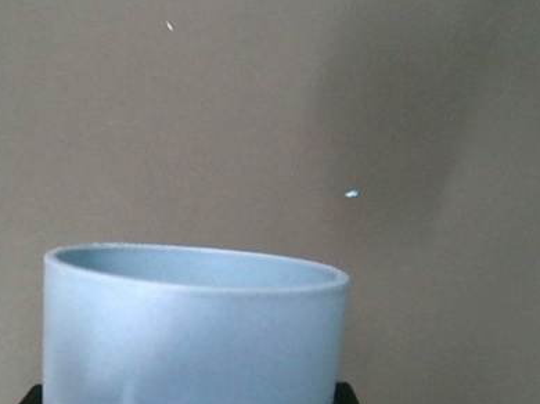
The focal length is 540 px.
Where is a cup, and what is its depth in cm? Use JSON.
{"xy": [191, 357], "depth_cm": 10.8}
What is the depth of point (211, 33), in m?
0.332
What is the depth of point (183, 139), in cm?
34.5
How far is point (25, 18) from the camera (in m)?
0.336
